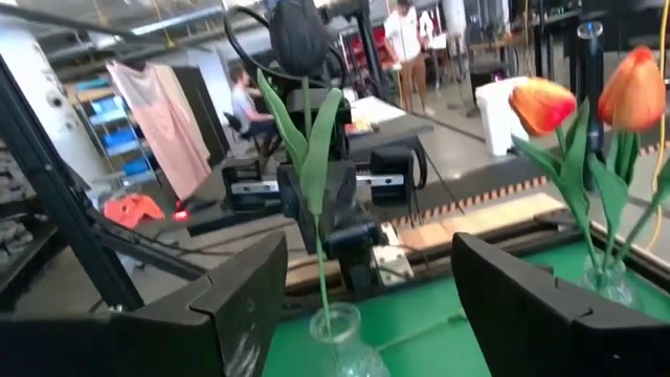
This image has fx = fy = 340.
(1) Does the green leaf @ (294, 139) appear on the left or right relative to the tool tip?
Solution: Going by the photo, left.
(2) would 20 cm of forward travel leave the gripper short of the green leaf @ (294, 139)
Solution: No.
